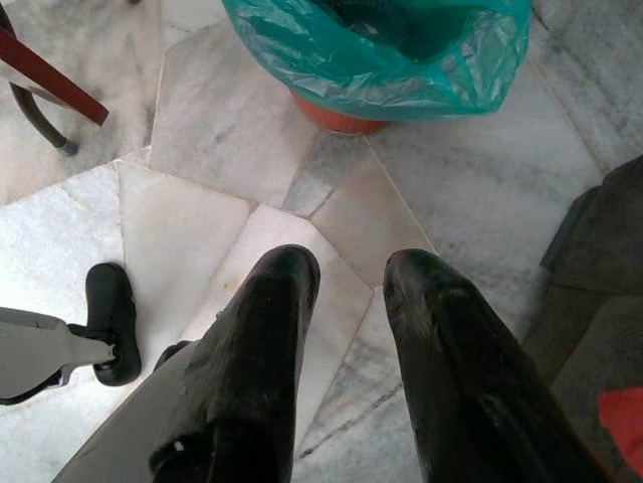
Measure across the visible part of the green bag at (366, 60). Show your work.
True size ≈ 22.9 cm
Opposite edges: (258, 60), (521, 60)
Size in pixels = 521 − 258 = 263 px
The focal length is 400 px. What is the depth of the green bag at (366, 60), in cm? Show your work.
Distance from the camera = focal length × true size / size in pixels = 400 × 22.9 / 263 = 34.8 cm
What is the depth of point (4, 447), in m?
0.62
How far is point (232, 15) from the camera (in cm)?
35.1
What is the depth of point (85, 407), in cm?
62.2
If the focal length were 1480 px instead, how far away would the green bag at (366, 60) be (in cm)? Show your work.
Distance from the camera = focal length × true size / size in pixels = 1480 × 22.9 / 263 = 128.9 cm
